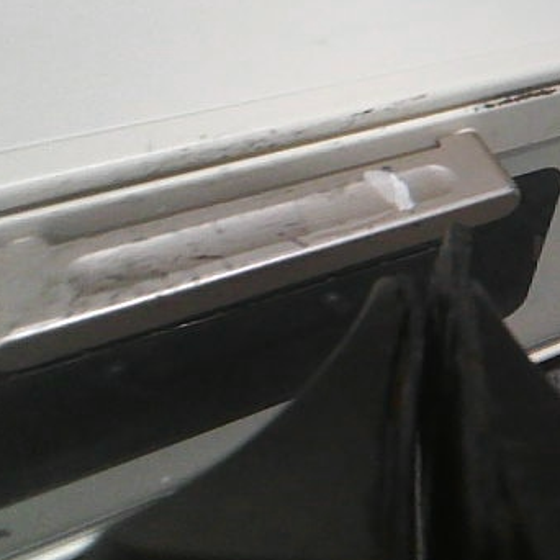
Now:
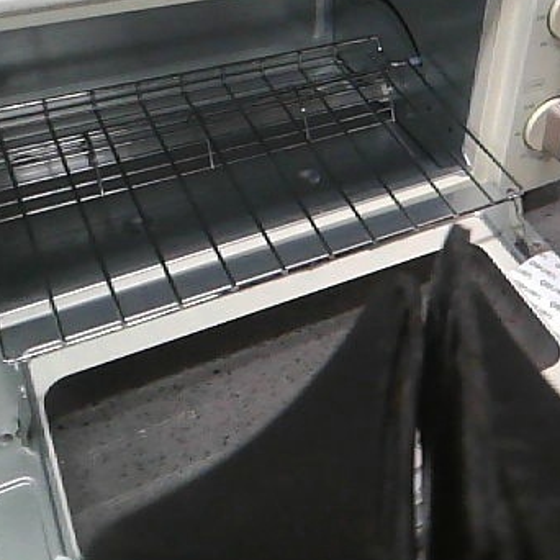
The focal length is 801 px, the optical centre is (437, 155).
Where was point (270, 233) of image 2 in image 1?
hidden
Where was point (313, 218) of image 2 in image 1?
hidden
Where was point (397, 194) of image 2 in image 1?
hidden
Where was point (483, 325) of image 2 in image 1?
on the gripper
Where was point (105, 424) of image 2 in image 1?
out of view
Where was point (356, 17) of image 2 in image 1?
hidden
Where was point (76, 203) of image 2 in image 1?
hidden
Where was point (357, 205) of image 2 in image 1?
hidden
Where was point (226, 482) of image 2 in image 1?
on the gripper
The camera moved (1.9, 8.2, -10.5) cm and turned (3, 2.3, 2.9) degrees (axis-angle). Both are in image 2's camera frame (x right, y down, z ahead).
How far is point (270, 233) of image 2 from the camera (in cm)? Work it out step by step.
Match in image 1: hidden, so can't triangulate
Depth by eye ≈ 42.6 cm
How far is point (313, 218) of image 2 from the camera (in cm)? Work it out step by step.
Match in image 1: hidden, so can't triangulate
Depth by eye ≈ 43.6 cm
